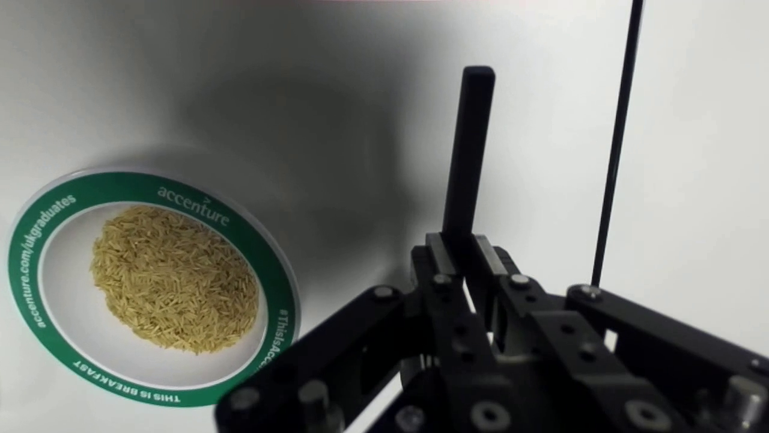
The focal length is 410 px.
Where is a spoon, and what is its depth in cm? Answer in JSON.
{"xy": [471, 144], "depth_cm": 15.1}
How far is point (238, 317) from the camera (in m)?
0.273
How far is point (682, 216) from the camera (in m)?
0.269
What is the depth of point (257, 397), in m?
0.084
